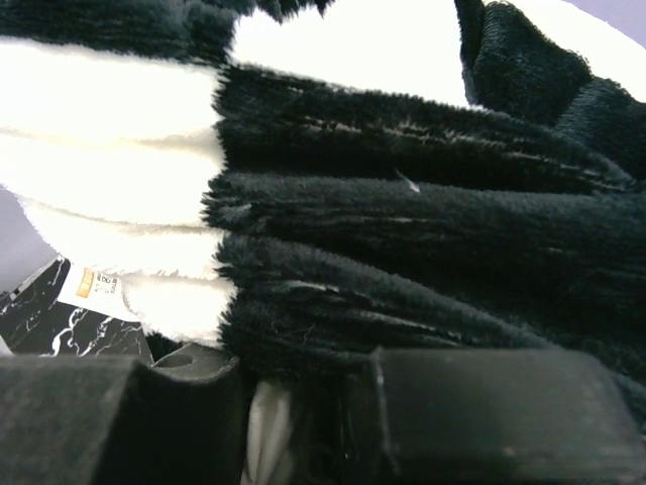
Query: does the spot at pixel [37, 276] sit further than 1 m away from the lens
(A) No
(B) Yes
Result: A
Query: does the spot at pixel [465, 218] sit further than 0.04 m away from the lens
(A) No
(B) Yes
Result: B
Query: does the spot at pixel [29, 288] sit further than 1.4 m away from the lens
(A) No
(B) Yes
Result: A
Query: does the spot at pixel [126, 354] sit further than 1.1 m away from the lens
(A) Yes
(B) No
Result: B
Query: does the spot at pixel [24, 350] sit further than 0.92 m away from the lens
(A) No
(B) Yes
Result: A
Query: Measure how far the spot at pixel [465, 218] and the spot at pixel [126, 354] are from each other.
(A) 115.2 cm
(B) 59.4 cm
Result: B
